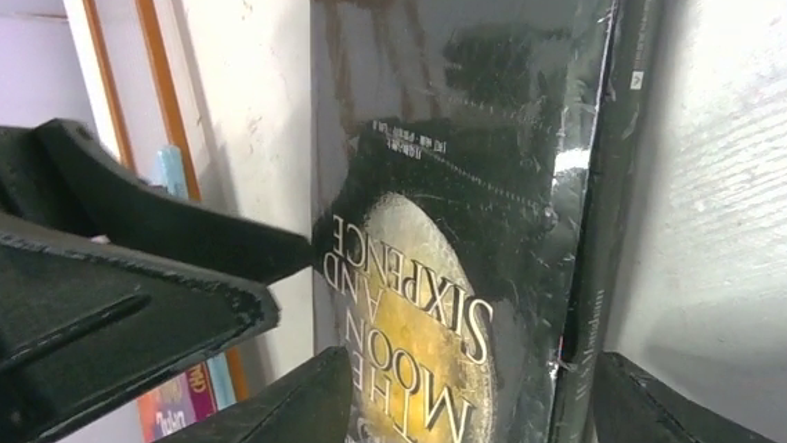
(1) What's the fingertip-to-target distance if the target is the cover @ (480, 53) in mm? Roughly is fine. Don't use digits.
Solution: Eighty millimetres.
